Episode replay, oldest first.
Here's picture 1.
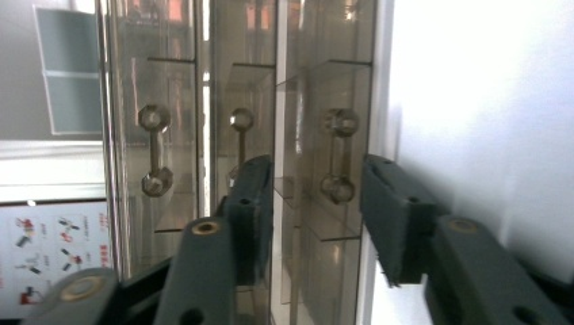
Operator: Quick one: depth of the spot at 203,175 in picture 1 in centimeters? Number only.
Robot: 11
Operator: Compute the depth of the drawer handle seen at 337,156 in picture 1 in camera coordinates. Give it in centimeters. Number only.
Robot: 11
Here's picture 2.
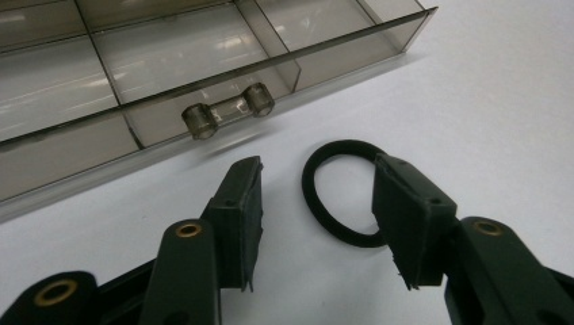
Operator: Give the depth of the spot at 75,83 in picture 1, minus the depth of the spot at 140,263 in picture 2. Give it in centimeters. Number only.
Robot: 131
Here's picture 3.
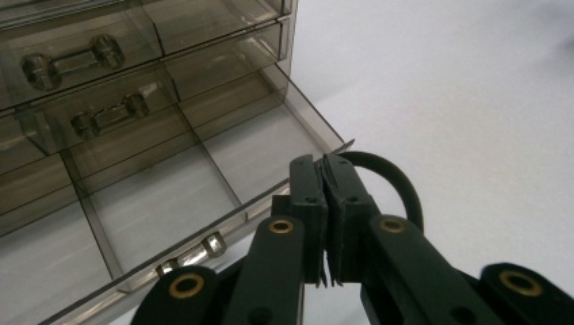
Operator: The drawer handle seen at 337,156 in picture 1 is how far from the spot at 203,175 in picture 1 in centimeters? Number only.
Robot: 5
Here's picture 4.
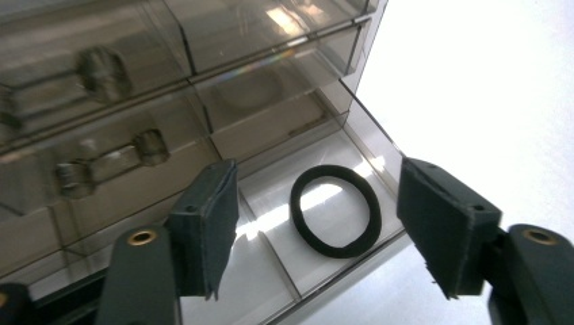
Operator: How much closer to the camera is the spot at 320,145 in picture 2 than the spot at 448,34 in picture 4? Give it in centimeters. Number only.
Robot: 10
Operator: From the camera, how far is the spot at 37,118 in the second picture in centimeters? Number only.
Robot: 12
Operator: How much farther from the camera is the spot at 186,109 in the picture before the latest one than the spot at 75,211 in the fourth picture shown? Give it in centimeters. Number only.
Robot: 5
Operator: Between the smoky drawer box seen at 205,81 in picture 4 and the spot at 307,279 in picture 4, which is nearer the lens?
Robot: smoky drawer box seen at 205,81 in picture 4
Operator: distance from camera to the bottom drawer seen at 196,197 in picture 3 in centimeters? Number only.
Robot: 19
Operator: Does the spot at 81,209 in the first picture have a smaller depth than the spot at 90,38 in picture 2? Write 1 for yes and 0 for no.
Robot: 0
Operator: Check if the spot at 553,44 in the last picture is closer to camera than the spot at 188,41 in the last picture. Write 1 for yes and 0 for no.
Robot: 0
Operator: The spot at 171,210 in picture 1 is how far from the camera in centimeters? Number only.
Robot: 11
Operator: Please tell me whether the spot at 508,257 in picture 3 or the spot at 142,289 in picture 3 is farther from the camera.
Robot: spot at 508,257 in picture 3
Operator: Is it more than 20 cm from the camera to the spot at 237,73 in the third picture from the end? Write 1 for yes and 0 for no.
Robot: 0
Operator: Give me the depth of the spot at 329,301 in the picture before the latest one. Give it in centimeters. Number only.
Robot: 16
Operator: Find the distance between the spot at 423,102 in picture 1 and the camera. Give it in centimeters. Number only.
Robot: 9
